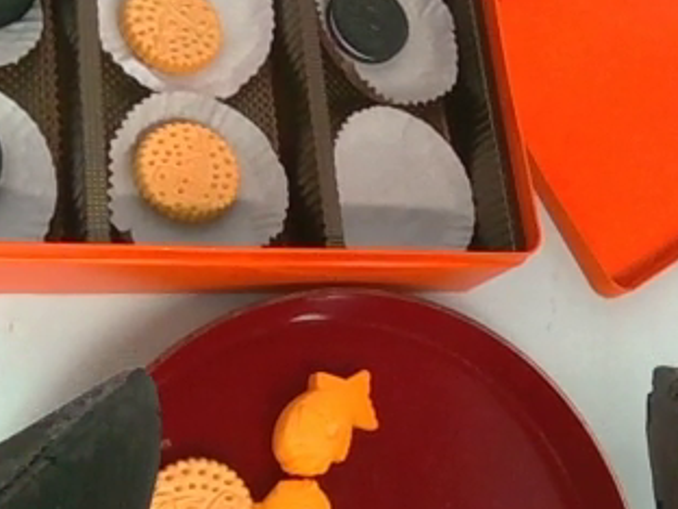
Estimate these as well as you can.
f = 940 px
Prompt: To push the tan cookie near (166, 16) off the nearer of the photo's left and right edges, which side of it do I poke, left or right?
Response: right

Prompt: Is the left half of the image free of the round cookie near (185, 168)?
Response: no

